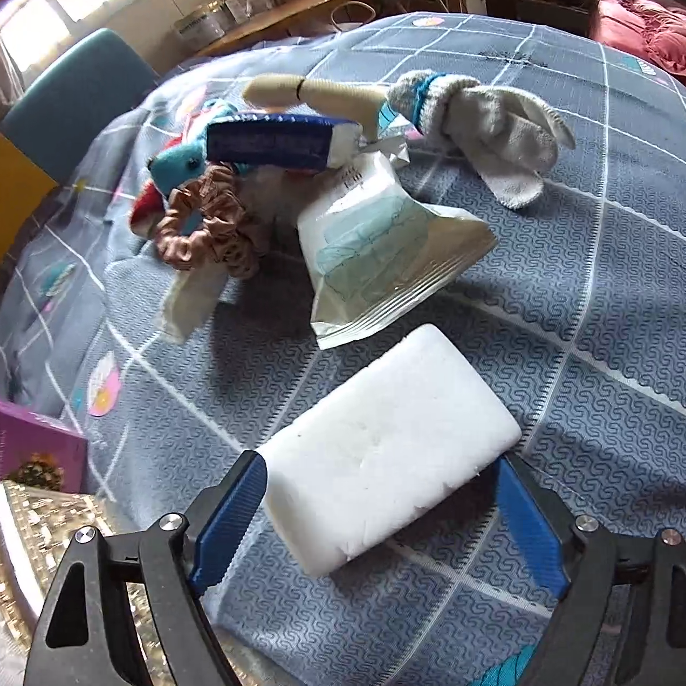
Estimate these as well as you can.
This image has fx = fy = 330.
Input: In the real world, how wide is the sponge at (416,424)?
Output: 2.0 inches.
